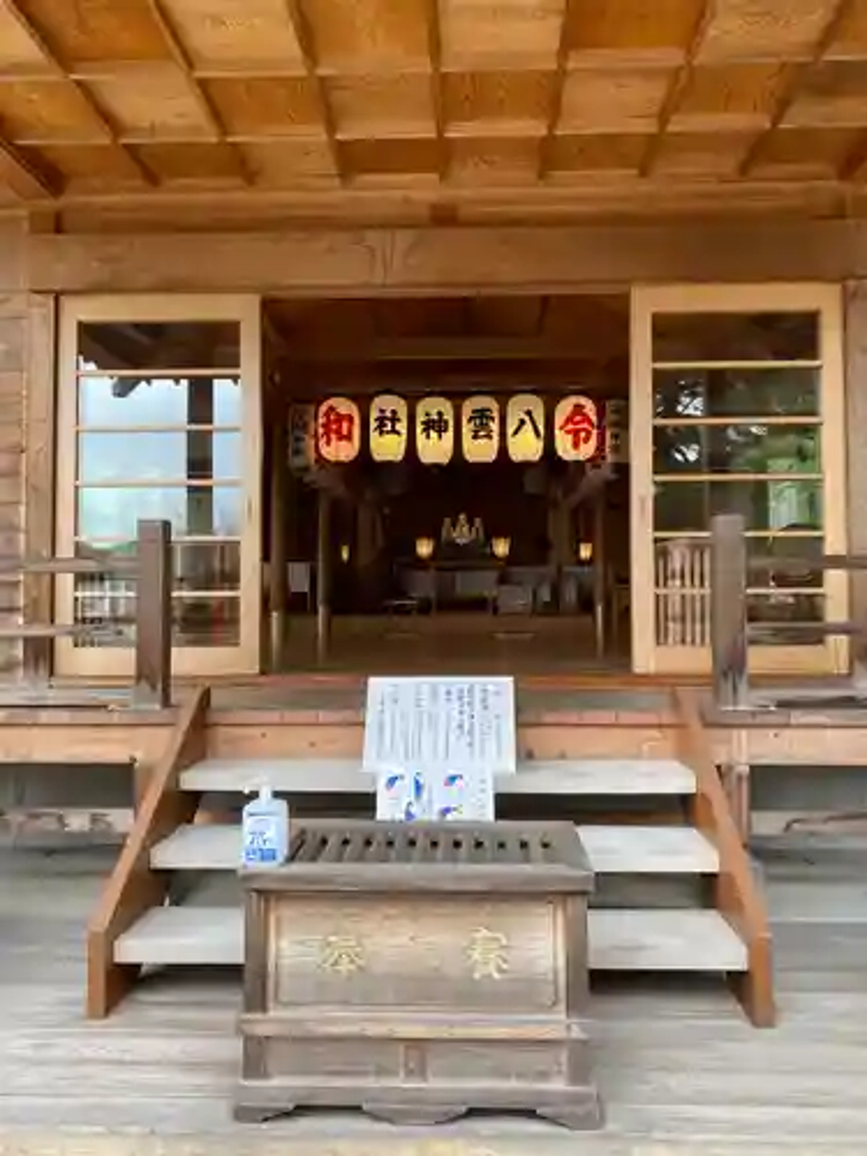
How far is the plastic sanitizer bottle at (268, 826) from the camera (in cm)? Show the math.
Edges: (266, 784), (264, 866)
Real size ≈ 19.8 cm
Apparent size = √((266 - 264)² + (866 - 784)²) = 82 px
Focal length ≈ 1030 px
Distance = focal length × real size / apparent size = 1030 × 19.8 / 82 = 248.7 cm
